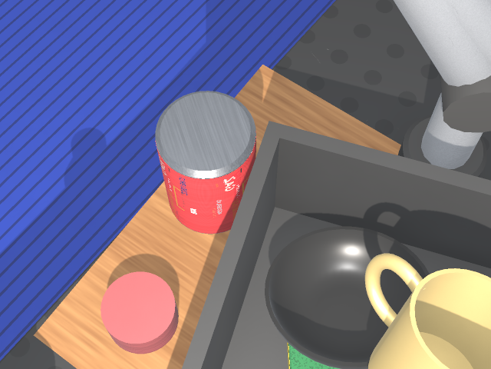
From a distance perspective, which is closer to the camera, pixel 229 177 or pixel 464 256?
pixel 229 177

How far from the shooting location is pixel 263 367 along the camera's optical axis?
22.97 inches

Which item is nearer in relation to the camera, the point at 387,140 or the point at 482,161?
the point at 482,161

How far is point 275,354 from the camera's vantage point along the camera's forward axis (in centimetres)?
58.8

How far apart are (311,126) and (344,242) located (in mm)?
133

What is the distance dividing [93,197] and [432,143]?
35.87 inches

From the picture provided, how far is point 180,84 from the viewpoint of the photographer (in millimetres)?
1515

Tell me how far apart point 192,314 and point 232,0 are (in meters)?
1.117

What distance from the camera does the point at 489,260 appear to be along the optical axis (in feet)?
1.991

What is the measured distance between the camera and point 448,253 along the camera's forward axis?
618 millimetres

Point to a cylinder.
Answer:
(140,312)

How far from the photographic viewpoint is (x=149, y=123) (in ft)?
4.841

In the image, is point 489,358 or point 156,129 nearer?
point 489,358

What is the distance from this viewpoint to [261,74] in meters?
0.706

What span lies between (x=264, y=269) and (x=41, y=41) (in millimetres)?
1100

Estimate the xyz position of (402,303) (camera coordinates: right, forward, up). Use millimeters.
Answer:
(117, 568, -88)

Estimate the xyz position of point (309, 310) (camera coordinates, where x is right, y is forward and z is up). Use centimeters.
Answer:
(4.8, 57.1, -9.5)

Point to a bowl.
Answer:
(334, 294)

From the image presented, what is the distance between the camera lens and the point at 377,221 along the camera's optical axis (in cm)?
60.6
